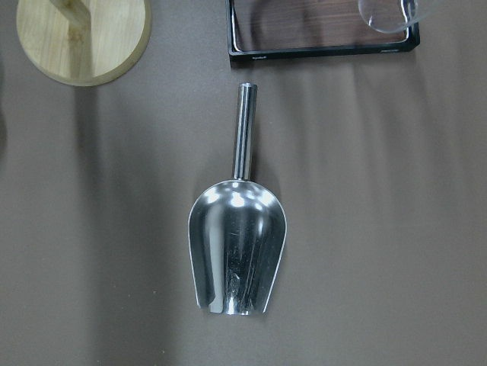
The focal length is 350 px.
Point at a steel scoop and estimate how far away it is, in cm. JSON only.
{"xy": [238, 255], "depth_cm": 36.0}
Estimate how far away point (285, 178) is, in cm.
39.1
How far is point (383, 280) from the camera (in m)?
0.39
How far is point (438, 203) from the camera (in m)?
0.39
